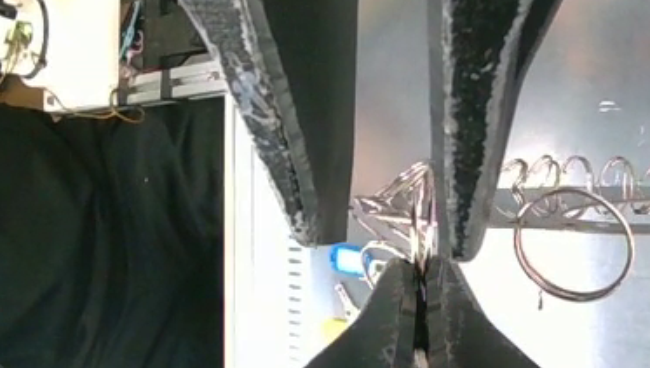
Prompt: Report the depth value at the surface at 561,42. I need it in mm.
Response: 475 mm.

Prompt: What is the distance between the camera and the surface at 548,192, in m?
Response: 0.476 m.

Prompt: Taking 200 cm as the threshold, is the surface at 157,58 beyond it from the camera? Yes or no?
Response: No.

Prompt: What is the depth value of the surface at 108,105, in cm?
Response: 87.2 cm.

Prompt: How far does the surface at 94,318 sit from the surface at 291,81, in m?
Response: 0.952 m.

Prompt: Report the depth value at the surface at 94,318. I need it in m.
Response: 0.990 m.

